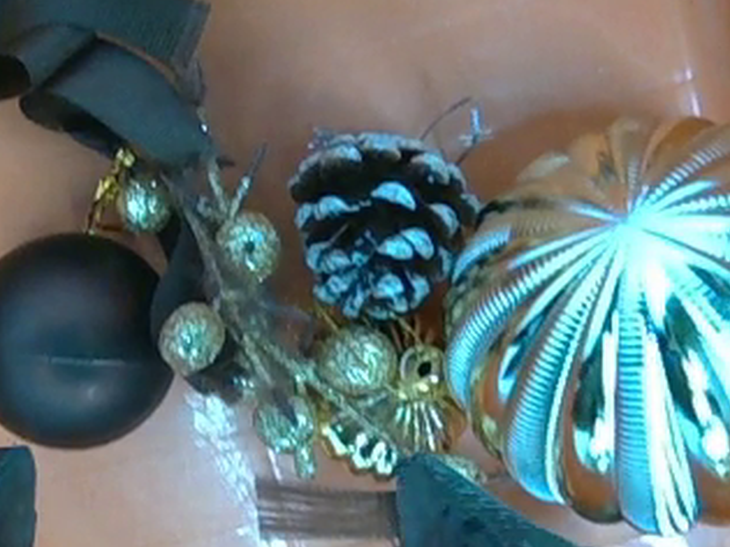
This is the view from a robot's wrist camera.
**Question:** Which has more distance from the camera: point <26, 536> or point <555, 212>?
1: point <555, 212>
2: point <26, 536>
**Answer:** 1

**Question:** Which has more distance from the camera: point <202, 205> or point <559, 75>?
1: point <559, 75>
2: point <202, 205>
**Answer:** 1

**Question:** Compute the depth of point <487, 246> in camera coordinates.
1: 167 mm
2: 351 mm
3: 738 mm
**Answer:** 1

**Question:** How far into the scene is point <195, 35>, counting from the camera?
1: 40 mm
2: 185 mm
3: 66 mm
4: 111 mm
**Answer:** 2

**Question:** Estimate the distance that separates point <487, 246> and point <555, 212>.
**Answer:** 13 mm

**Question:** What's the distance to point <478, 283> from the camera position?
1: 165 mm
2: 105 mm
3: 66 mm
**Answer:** 1

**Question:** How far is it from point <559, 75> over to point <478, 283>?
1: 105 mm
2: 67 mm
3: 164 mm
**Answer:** 2

